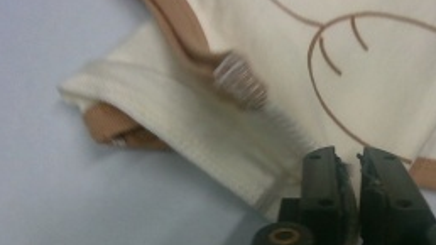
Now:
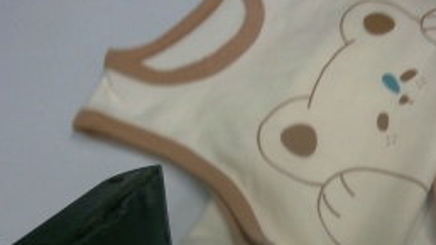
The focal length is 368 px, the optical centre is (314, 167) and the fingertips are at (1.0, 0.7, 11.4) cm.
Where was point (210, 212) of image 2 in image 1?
[142, 32]
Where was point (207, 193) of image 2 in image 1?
[142, 7]
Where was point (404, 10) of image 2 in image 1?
out of view
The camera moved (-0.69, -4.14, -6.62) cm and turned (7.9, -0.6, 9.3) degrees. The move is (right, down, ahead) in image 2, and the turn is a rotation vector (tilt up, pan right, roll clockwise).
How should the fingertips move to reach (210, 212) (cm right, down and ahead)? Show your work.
In image 1: (142, 32)
Lens distortion: small
With the camera's turn undone = (142, 32) rotated by (-7.9, 0.6, -9.3) degrees = (138, 115)
Shift in y = 115 - 212 = -97 px
Pixels from centre = 115 - 167 = -52 px
Depth = (focal length * move down - pixels from centre * move ahead) / shift = (368 * (-4.14) - (-52) * (-6.62)) / (-97) = (-1523.52 - 344.24) / (-97) = -1867.76 / (-97) = 19.3 cm
Right of the camera = (x - centre x) * depth / focal length = (210 - 314) * 19.3 / 368 = -5.5 cm
Down from the camera = (y - centre y) * depth / focal length = (212 - 167) * 19.3 / 368 = 2.4 cm
From the fingertips = (right, down, depth) - fingertips = (-5.5, 2.4, 19.3) - (1.0, 0.7, 11.4) = (-6.5, 1.7, 7.9) cm
Would the fingertips close on that exact spot? no
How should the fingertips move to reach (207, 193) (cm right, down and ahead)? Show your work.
In image 1: (142, 7)
Lens distortion: small
With the camera's turn undone = (142, 7) rotated by (-7.9, 0.6, -9.3) degrees = (135, 92)
Shift in y = 92 - 193 = -101 px
Pixels from centre = 92 - 167 = -75 px
Depth = (focal length * move down - pixels from centre * move ahead) / shift = (368 * (-4.14) - (-75) * (-6.62)) / (-101) = (-1523.52 - 496.5) / (-101) = -2020.02 / (-101) = 20.0 cm
Right of the camera = (x - centre x) * depth / focal length = (207 - 314) * 20.0 / 368 = -5.8 cm
Down from the camera = (y - centre y) * depth / focal length = (193 - 167) * 20.0 / 368 = 1.4 cm
From the fingertips = (right, down, depth) - fingertips = (-5.8, 1.4, 20.0) - (1.0, 0.7, 11.4) = (-6.8, 0.7, 8.6) cm
Would the fingertips close on that exact spot? no
